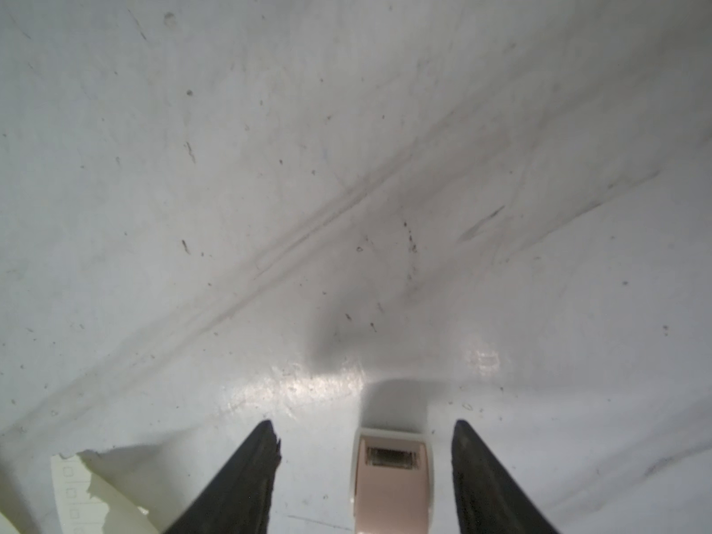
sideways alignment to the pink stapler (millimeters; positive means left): -9
